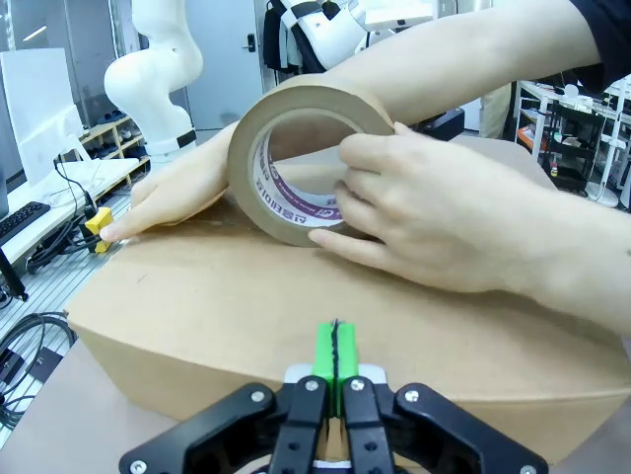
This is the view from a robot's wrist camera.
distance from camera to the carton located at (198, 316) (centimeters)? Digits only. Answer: 19.0
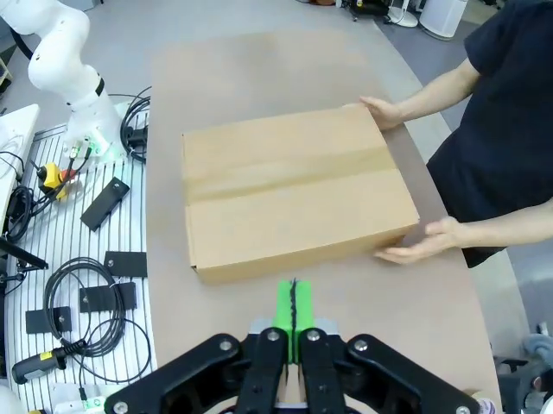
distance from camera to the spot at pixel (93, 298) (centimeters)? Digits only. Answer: 60.3
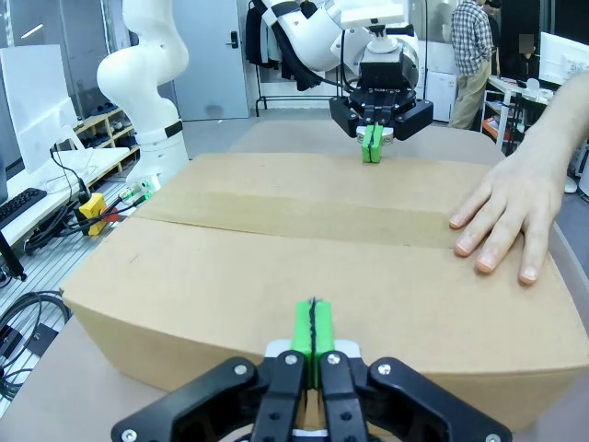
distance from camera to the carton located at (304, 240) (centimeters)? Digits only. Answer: 23.0
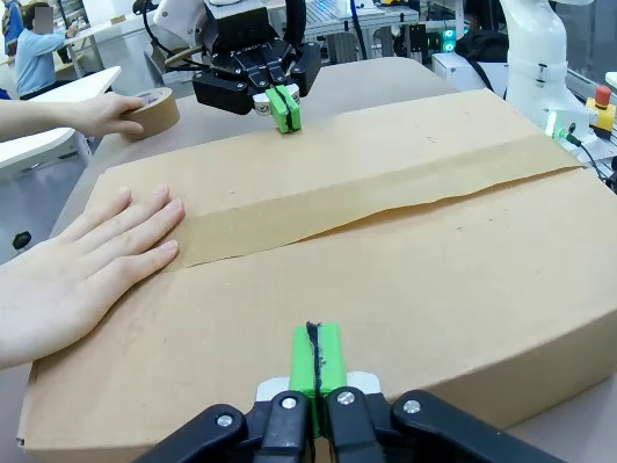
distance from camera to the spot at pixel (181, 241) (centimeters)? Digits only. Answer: 24.3
